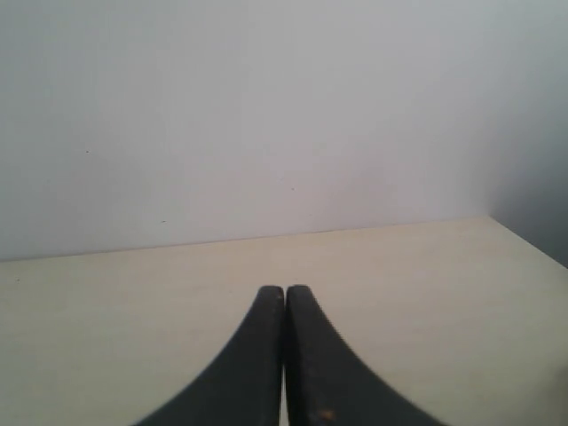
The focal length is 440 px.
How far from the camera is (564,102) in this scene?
699 mm

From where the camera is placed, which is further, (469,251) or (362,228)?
(362,228)

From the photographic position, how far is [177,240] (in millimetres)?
711

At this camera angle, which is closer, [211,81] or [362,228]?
[211,81]

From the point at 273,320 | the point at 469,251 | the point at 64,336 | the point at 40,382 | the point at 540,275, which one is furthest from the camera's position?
the point at 469,251

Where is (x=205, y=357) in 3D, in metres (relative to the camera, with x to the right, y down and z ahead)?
(-0.079, 0.167, 0.455)

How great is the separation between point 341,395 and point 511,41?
714 millimetres

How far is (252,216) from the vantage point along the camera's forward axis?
71.2 cm

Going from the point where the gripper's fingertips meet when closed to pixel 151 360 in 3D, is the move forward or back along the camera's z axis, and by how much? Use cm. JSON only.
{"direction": "forward", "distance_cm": 33.4}

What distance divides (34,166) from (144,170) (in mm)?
152

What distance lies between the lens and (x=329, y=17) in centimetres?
60.5

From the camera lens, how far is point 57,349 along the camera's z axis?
1.565 ft

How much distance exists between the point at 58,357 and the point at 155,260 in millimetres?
213

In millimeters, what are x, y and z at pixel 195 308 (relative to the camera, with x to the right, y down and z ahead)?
(-106, 138, 538)

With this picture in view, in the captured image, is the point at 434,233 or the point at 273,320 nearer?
the point at 273,320

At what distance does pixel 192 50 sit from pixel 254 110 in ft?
0.388

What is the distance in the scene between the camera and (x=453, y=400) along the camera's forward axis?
39.2 cm

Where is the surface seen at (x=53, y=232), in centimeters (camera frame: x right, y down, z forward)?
(-35.2, 5.7, 68.0)

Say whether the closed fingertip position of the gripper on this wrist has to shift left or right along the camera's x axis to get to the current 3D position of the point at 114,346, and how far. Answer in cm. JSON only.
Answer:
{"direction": "left", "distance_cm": 18.2}

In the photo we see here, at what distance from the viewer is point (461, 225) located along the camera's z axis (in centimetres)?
73.6

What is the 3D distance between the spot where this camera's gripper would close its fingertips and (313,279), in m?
0.480

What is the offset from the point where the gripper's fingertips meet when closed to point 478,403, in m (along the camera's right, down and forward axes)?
(0.171, 0.149, 0.268)

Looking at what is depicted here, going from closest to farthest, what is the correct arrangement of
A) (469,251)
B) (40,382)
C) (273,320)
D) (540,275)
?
(273,320) < (40,382) < (540,275) < (469,251)

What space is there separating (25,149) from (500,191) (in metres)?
0.750

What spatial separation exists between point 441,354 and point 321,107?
0.373 metres

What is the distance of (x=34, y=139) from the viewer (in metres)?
0.623

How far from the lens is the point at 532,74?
0.674 meters
